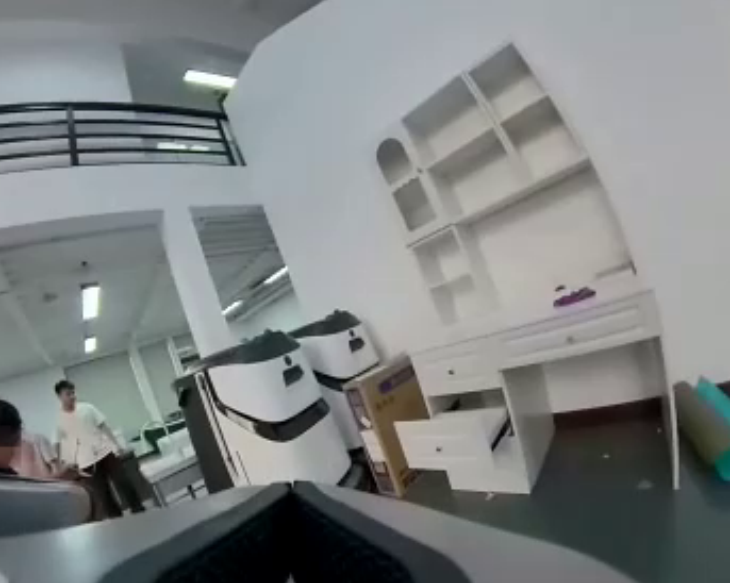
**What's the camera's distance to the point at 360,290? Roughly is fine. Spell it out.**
eight feet

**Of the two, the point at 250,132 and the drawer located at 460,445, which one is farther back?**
the point at 250,132

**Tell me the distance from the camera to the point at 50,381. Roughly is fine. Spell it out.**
thirteen feet

